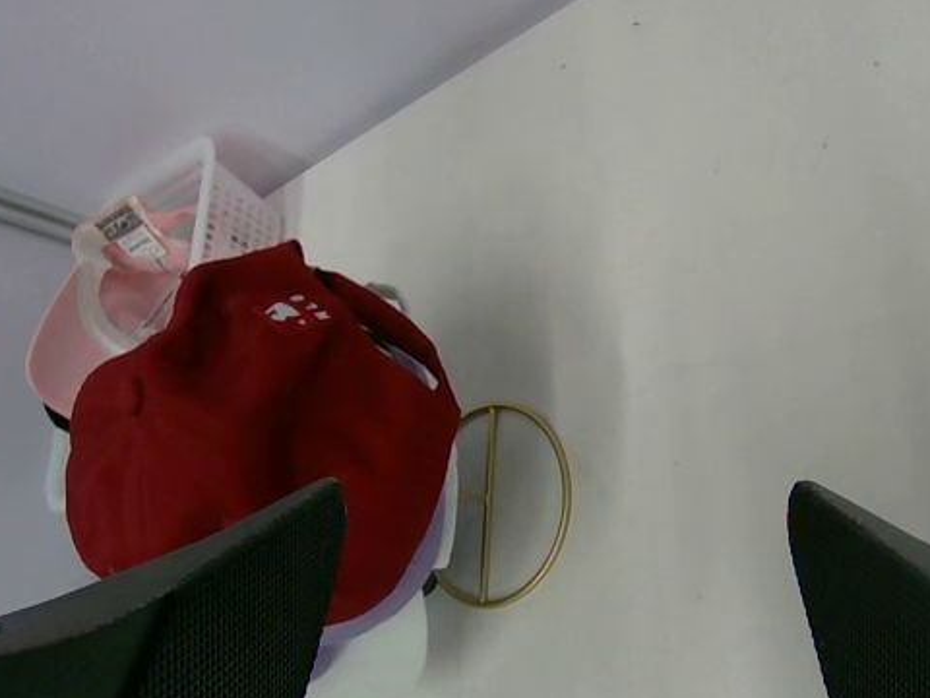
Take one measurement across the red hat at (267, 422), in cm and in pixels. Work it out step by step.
Actual size ≈ 17.4 cm
Opposite edges: (84, 386), (448, 459)
Size in the image = sqrt((448 - 84)^2 + (459 - 386)^2) = 371 px
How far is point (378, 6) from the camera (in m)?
0.60
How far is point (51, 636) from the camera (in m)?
0.07
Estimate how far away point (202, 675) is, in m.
0.09
